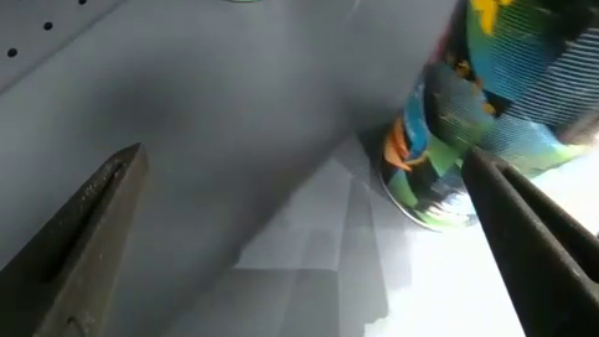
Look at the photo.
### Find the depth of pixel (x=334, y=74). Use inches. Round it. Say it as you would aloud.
Eight inches

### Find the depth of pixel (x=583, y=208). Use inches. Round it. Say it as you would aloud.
Eight inches

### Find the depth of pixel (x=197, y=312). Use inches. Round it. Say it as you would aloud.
Seven inches

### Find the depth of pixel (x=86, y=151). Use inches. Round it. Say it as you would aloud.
Seven inches

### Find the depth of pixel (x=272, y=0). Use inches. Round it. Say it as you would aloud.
Nine inches

